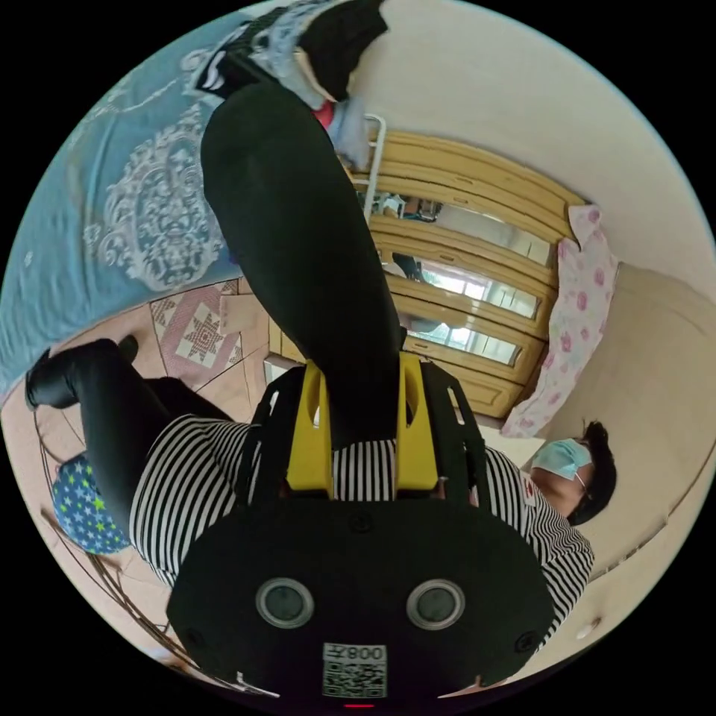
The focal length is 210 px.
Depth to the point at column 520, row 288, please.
Looks like 1.37 m.
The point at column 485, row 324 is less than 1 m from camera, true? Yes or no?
no
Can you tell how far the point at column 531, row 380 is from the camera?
Depth: 1.63 m.
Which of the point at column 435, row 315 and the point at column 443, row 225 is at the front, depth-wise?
The point at column 443, row 225 sits closer.
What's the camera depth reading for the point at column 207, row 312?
The point at column 207, row 312 sits about 1.21 m away.
